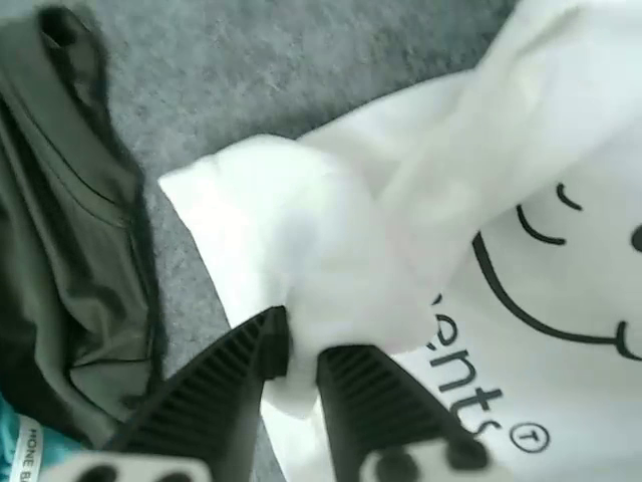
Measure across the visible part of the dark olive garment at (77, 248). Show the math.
Actual span ≈ 17.3 cm
Opposite edges: (77, 20), (77, 438)
Apparent span = 438 - 20 = 418 px
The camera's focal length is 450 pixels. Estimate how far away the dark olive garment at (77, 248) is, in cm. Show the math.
Distance = focal length * actual span / apparent span = 450 * 17.3 / 418 = 18.6 cm
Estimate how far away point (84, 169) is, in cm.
18.1
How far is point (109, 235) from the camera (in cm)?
17.9
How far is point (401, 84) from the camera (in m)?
0.16
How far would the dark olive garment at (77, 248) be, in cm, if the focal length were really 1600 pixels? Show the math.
Distance = focal length * actual span / apparent span = 1600 * 17.3 / 418 = 66.2 cm
